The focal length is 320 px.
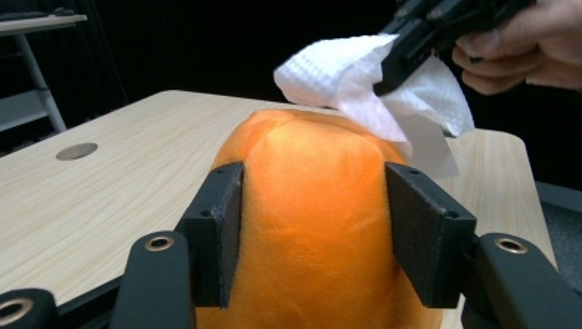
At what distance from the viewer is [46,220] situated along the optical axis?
0.963 ft

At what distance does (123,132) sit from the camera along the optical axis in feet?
1.523

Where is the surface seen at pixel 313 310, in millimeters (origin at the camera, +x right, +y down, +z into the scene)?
(5, 35, 76)

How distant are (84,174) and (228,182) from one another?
356 mm

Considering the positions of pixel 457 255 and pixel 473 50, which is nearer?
pixel 457 255

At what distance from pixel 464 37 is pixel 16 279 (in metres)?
0.348

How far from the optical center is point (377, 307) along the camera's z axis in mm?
81

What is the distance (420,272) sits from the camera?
7.4cm

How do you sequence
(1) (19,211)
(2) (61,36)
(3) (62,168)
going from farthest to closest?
(2) (61,36) > (3) (62,168) > (1) (19,211)

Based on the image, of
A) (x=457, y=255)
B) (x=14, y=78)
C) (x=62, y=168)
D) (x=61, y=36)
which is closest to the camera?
(x=457, y=255)

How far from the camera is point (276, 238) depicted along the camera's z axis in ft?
0.262

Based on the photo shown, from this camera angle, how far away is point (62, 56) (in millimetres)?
1868

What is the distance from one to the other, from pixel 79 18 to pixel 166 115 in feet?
4.382

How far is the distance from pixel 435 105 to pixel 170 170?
28.4 cm

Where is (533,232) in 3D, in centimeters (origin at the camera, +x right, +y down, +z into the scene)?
(19.7, 5.5, 26.1)

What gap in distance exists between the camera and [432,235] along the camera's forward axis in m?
0.069

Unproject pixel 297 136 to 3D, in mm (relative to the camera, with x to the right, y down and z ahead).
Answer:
(2, -8, 92)

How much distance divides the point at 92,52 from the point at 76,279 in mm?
2279

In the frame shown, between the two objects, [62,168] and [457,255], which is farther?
[62,168]

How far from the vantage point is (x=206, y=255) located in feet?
0.221

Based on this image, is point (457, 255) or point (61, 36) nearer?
point (457, 255)

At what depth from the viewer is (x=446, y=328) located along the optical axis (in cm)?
19.3

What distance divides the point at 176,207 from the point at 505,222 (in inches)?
11.50
